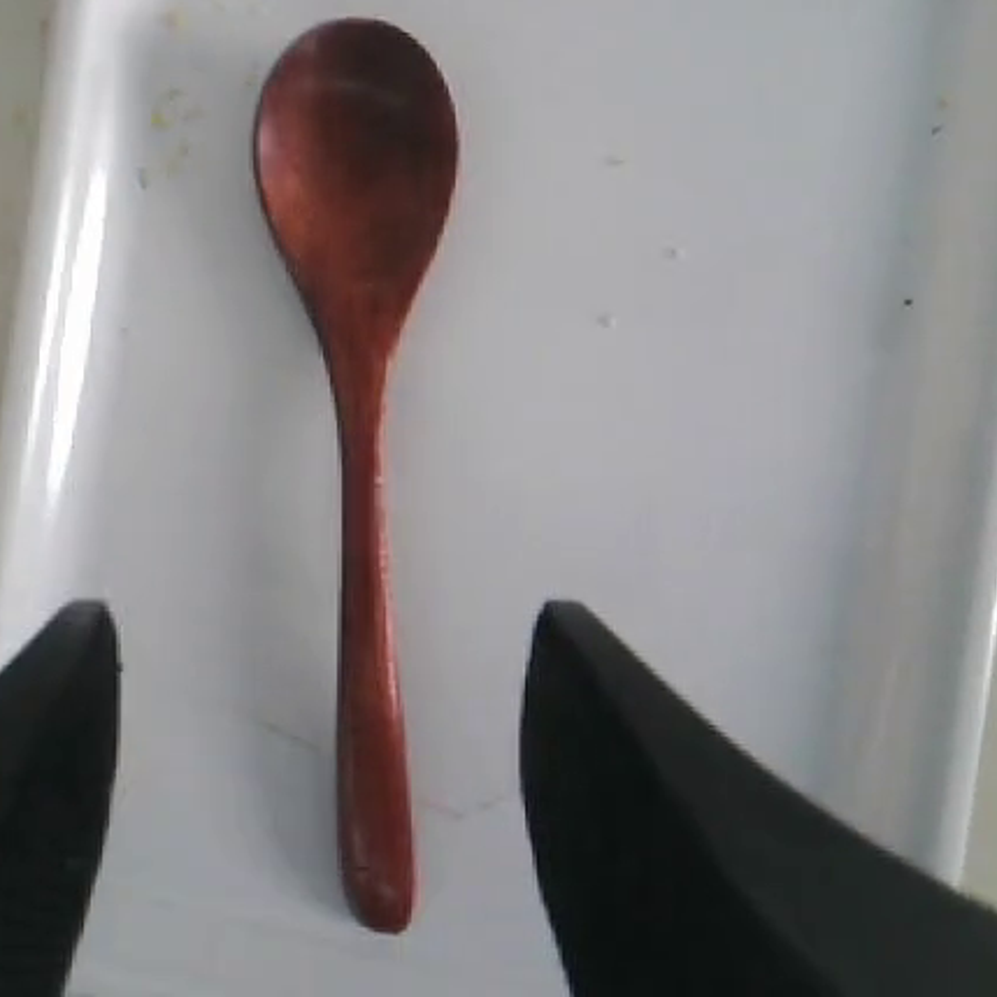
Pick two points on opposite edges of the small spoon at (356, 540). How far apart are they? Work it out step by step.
True span: about 18.2 cm
Edge pixels: (356, 19), (356, 916)
Span in the image = 916 - 19 = 897 px
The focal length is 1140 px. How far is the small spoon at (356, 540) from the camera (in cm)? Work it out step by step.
Depth = focal length * true span / span in the image = 1140 * 18.2 / 897 = 23.1 cm
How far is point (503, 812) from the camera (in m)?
0.237
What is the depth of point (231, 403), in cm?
24.7
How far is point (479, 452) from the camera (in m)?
0.240
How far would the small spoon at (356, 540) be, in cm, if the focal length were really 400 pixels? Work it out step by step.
Depth = focal length * true span / span in the image = 400 * 18.2 / 897 = 8.1 cm
